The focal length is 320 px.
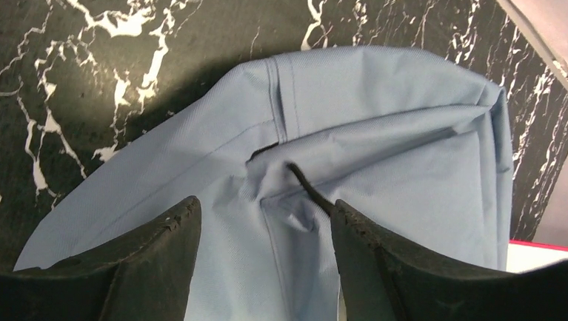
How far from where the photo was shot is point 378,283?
8.5cm

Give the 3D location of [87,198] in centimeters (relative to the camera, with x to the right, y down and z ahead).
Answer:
(-10.5, 2.0, 16.4)

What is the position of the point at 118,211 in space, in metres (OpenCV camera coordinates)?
(-0.090, 0.028, 0.169)

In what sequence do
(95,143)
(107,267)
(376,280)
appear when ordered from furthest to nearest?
(95,143) > (376,280) > (107,267)

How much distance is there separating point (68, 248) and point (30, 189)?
4.8cm

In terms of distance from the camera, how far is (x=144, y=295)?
0.265 ft

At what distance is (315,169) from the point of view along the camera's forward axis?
0.761 feet

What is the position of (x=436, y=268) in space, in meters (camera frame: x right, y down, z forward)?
(0.033, 0.023, 0.069)

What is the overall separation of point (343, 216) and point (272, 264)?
114mm

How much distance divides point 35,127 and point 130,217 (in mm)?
74

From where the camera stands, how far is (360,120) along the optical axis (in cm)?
24.6

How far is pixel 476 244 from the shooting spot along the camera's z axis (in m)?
0.282

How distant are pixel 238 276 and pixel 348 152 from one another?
0.388 feet

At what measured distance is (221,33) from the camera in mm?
219

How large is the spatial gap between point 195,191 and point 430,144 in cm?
18.6

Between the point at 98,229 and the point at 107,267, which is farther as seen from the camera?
the point at 98,229

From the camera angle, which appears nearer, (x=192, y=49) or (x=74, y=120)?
(x=74, y=120)

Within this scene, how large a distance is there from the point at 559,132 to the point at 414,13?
512mm

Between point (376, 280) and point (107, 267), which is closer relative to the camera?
point (107, 267)

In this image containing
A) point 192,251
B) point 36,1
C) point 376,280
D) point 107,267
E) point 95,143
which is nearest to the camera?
point 107,267

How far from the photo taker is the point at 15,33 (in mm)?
158

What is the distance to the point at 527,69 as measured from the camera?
497mm

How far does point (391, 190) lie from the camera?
24.2 centimetres
